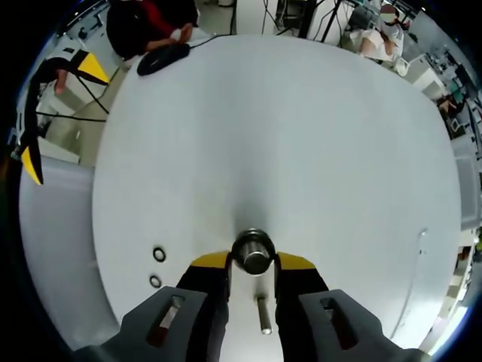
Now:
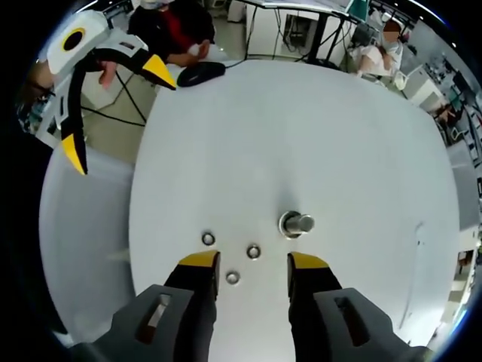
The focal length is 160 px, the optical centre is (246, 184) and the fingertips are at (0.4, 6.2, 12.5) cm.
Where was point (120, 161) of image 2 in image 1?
[81, 166]
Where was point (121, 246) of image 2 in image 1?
[91, 255]
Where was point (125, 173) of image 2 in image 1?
[85, 179]
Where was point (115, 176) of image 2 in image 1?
[76, 183]
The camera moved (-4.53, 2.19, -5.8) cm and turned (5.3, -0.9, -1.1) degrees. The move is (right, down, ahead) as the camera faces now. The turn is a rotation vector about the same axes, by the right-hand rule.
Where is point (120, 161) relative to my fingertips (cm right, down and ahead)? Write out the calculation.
Same point in image 1: (81, 166)
Lens distortion: too large to triangulate
Estimated depth ≈ 21.8 cm
Right of the camera ≈ -22.5 cm
Down from the camera ≈ -4.2 cm
Offset = (right, down, depth) - fingertips = (-22.5, -4.2, 21.8) - (0.4, 6.2, 12.5) = (-22.9, -10.4, 9.3) cm
Between the fingers? no
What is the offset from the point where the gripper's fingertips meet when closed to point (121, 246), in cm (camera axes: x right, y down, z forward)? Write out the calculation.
Same point in image 1: (91, 255)
Lens distortion: too large to triangulate
Estimated depth ≈ 20.2 cm
Right of the camera ≈ -22.1 cm
Down from the camera ≈ 10.9 cm
Offset = (right, down, depth) - fingertips = (-22.1, 10.9, 20.2) - (0.4, 6.2, 12.5) = (-22.5, 4.7, 7.7) cm
Between the fingers? no
